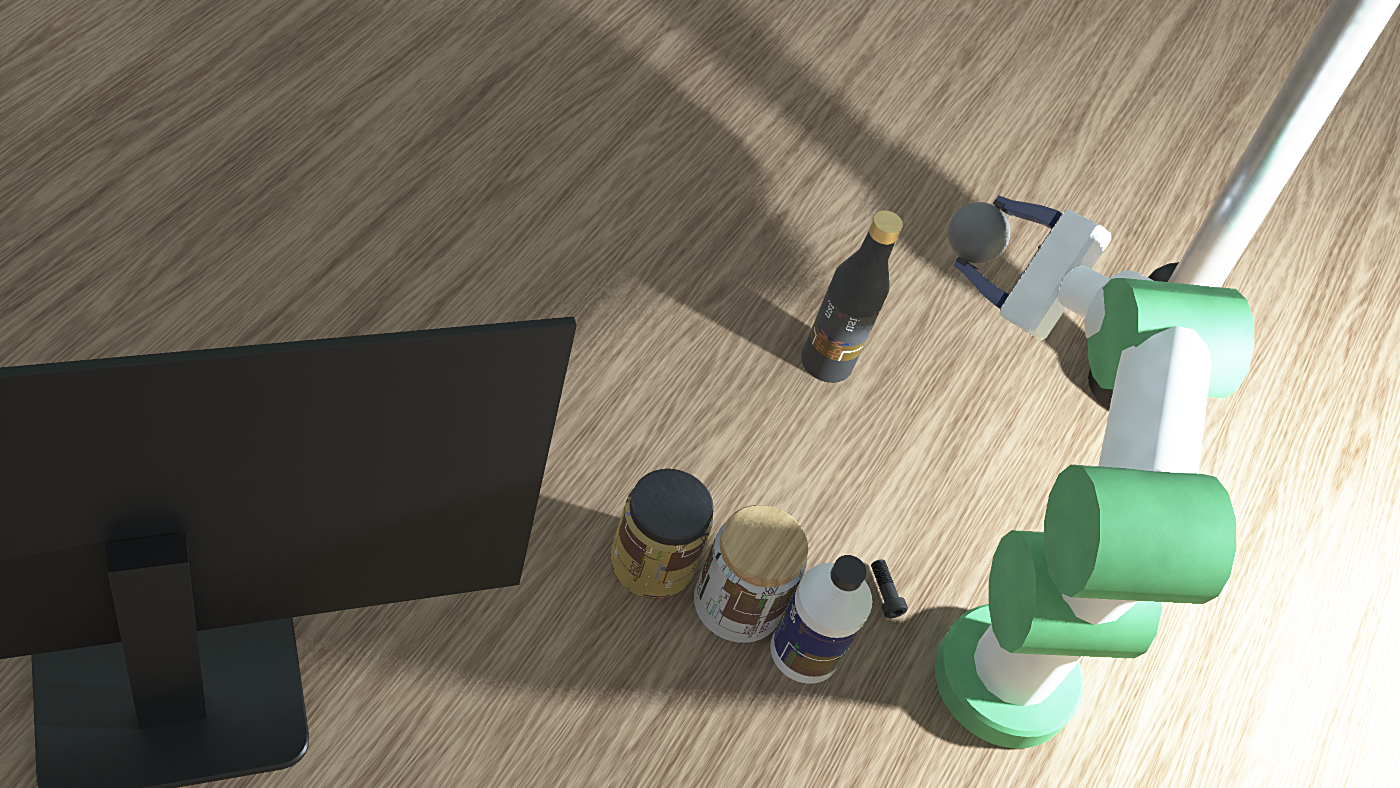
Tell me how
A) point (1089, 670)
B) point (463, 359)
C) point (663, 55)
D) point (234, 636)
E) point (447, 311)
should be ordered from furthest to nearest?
point (663, 55) → point (447, 311) → point (1089, 670) → point (234, 636) → point (463, 359)

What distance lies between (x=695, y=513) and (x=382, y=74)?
744mm

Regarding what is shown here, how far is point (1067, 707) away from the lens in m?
1.493

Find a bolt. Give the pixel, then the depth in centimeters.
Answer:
[888,591], 154.8 centimeters

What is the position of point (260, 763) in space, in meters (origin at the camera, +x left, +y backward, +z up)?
(0.375, -1.330, -0.315)

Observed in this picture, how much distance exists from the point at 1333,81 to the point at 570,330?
765 millimetres

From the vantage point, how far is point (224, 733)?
133.9 centimetres

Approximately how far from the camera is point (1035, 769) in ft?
4.877

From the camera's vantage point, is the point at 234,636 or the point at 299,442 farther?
the point at 234,636

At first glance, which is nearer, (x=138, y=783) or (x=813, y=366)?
(x=138, y=783)

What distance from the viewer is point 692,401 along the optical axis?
166.3 cm

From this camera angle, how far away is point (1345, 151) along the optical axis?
7.032 feet

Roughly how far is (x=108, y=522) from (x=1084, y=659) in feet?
3.108

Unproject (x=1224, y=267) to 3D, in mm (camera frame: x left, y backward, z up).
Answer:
(-536, -1592, 129)

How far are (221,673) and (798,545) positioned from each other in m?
0.526

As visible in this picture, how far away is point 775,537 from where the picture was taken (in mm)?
1436

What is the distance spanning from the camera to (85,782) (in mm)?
1291

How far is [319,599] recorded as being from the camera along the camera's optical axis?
4.203 feet

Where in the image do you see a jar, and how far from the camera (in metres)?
(751,573), 1.408 metres
